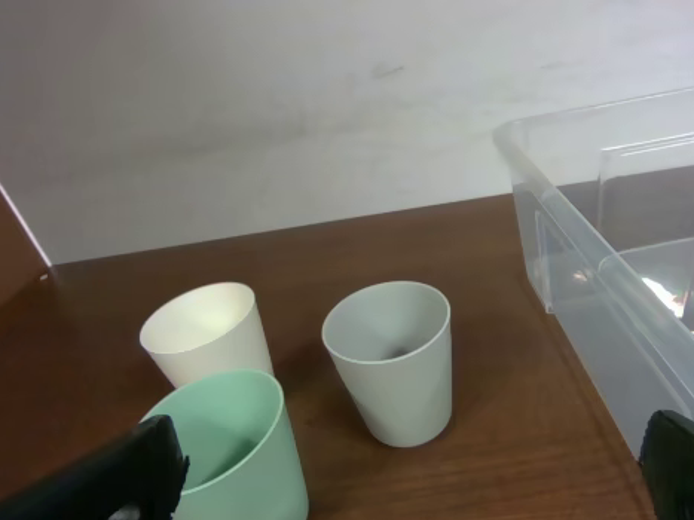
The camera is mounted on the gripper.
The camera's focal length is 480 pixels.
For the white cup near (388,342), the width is 7 cm.
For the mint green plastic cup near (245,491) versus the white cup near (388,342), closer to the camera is the mint green plastic cup.
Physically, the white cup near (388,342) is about 10 cm in length.
